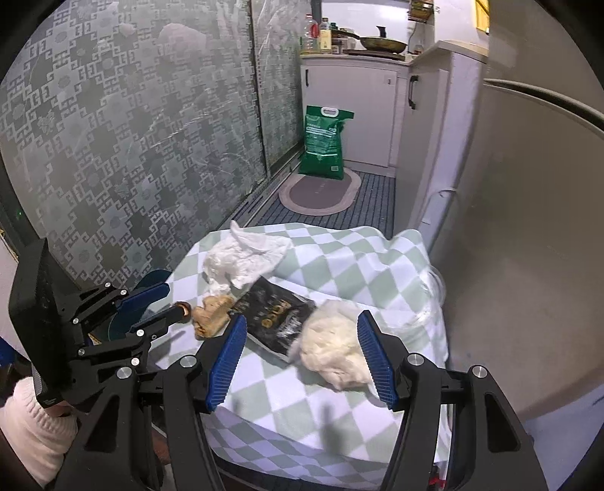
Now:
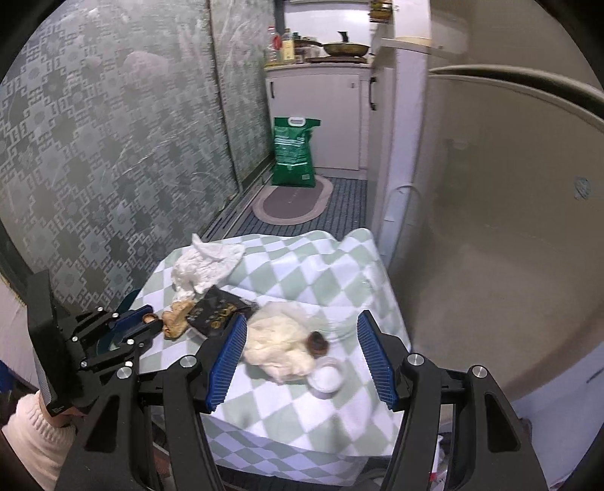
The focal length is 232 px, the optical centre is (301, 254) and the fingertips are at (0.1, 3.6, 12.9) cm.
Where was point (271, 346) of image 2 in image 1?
[333, 350]
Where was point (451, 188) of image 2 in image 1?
[492, 198]
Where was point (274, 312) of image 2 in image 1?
[331, 312]
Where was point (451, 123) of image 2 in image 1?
[498, 134]
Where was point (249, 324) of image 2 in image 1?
[307, 324]
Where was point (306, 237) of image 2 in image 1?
[358, 233]
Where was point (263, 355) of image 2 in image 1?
[324, 360]
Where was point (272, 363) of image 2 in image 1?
[333, 369]
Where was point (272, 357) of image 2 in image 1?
[334, 362]
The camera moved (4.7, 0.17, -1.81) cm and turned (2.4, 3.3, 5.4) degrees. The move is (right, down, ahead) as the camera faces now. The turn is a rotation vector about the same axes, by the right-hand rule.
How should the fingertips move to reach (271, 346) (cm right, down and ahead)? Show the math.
Match in image 1: (333, 350)
Lens distortion: too large to triangulate
Depth ≈ 18.5 cm
Right of the camera ≈ -2.5 cm
Down from the camera ≈ 7.7 cm
From the fingertips = (right, down, depth) − fingertips = (-2.5, 7.7, 18.5) − (0.1, 3.6, 12.9) = (-2.6, 4.1, 5.6) cm
Between the fingers? no
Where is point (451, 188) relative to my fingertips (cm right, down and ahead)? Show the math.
Match in image 1: (492, 198)
Lens distortion: too large to triangulate
Depth ≈ 22.0 cm
Right of the camera ≈ 17.4 cm
Down from the camera ≈ -7.7 cm
From the fingertips = (right, down, depth) − fingertips = (17.4, -7.7, 22.0) − (0.1, 3.6, 12.9) = (17.3, -11.3, 9.1) cm
Between the fingers? no
